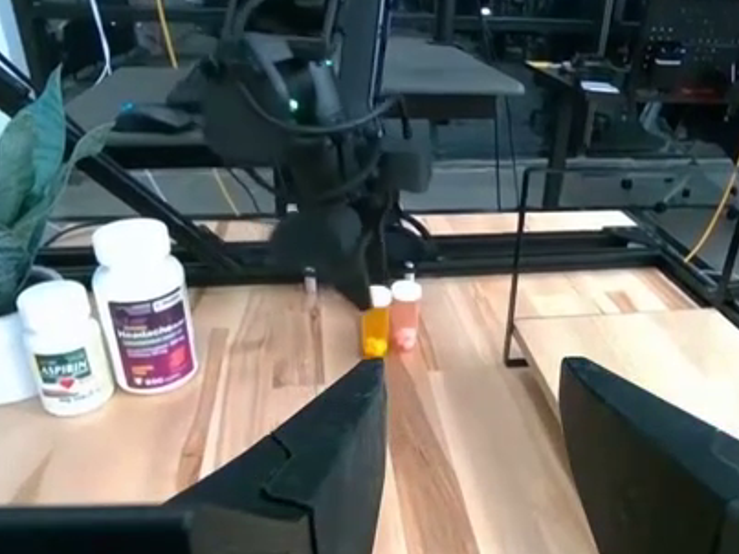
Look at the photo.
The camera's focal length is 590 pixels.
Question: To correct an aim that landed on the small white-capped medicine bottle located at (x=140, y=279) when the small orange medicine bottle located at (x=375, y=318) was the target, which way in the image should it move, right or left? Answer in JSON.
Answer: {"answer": "right"}

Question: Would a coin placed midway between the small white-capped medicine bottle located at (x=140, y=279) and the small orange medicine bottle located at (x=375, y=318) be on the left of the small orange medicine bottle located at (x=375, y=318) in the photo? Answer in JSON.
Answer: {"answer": "yes"}

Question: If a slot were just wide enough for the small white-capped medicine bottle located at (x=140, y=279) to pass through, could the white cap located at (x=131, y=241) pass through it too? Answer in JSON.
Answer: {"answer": "yes"}

